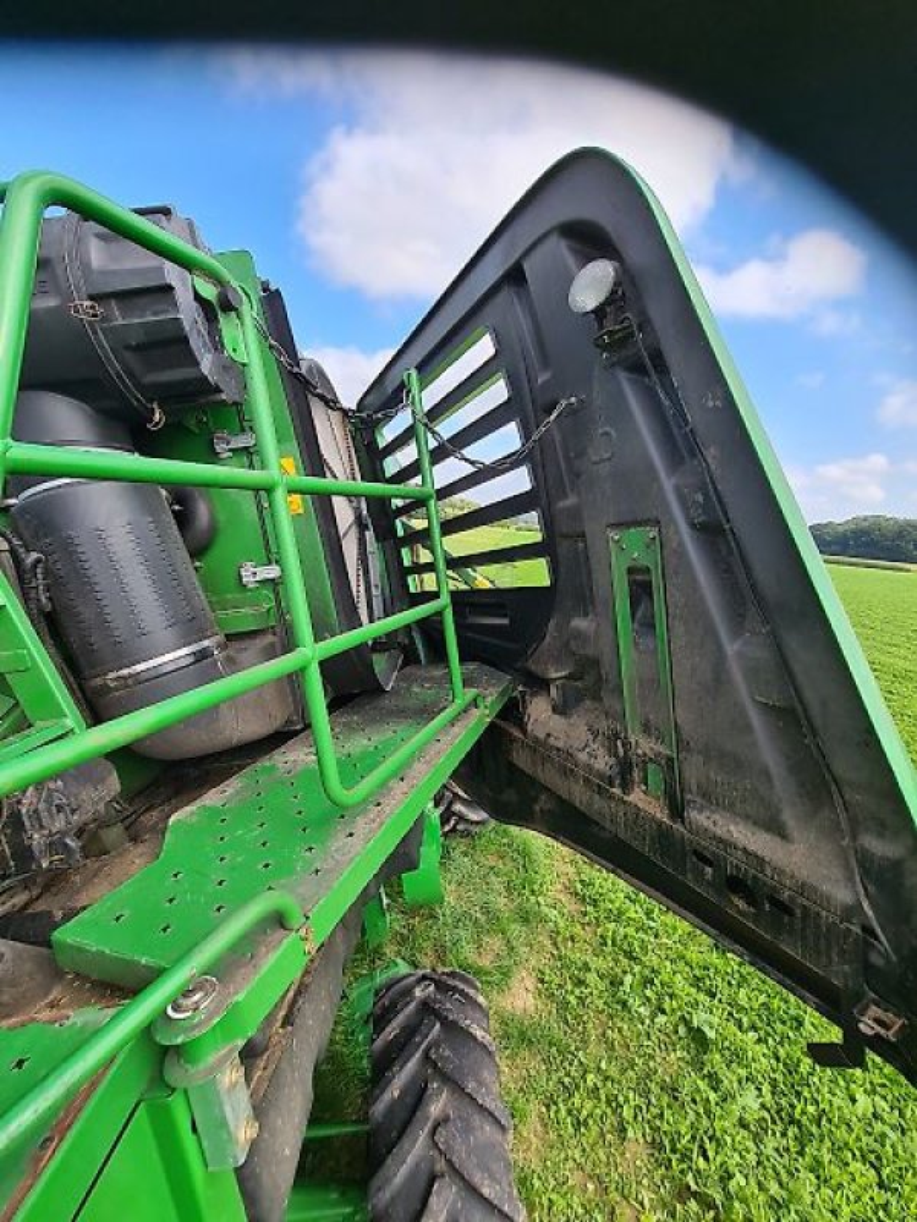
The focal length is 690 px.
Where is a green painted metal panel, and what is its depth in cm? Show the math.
Location: (280, 834)
Edges: (69, 969), (506, 682)
Apparent span = sqrt((506 - 69)^2 + (969 - 682)^2) = 523 px
Actual span ≈ 84.4 cm
Distance = focal length * actual span / apparent span = 690 * 84.4 / 523 = 111.3 cm
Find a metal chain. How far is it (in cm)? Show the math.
Location: (422, 416)
Edges: (260, 333), (532, 449)
Apparent span = sqrt((532 - 260)^2 + (449 - 333)^2) = 296 px
Actual span ≈ 65.4 cm
Distance = focal length * actual span / apparent span = 690 * 65.4 / 296 = 152.5 cm
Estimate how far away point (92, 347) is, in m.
1.320
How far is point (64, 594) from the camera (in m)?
1.300
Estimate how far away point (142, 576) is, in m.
1.334
